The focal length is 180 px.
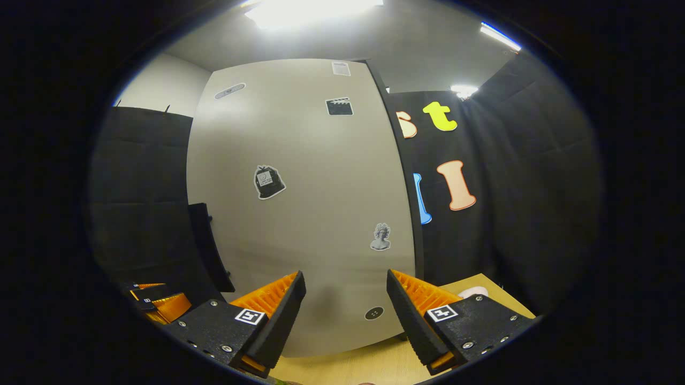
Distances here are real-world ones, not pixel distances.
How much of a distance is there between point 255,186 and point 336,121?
0.162 meters

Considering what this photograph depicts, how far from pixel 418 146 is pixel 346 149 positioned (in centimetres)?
83.4

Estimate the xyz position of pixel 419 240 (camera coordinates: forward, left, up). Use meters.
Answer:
(0.286, -0.141, -0.092)

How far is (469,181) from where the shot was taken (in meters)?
0.788

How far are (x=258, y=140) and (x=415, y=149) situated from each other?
919mm

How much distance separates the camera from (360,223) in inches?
9.53

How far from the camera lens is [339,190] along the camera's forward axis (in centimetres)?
23.3

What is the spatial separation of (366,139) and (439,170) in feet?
2.535

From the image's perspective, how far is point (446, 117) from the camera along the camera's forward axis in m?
0.909

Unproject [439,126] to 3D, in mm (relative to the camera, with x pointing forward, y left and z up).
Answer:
(906, -625, 514)

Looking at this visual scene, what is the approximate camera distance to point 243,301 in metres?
0.078

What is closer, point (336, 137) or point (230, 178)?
point (230, 178)

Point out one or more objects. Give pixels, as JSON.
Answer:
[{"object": "handle", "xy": [208, 246]}]

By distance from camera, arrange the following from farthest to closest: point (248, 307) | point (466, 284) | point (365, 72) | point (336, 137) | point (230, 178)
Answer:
point (466, 284) → point (365, 72) → point (336, 137) → point (230, 178) → point (248, 307)

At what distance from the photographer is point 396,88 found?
1.051 metres

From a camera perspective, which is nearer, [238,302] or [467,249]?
[238,302]

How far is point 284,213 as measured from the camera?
197 millimetres

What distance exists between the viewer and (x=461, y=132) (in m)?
0.858
